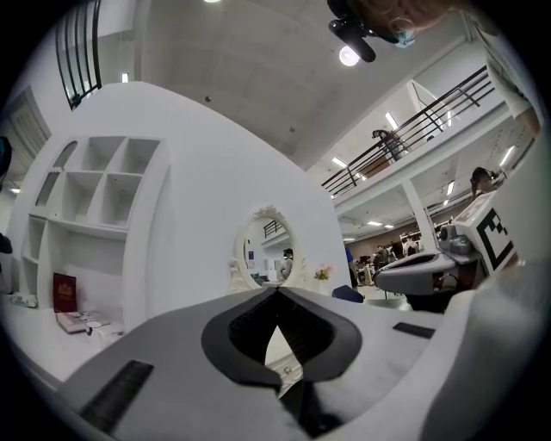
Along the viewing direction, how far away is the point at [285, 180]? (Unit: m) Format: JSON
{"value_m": 1.43}
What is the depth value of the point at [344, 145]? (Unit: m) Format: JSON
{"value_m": 4.48}
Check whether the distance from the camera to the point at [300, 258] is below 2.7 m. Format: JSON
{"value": true}
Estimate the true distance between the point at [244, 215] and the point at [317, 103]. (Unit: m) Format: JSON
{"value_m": 4.77}
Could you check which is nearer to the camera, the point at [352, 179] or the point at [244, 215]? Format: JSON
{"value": "point at [244, 215]"}
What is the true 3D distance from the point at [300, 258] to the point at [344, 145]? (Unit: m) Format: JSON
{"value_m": 5.42}
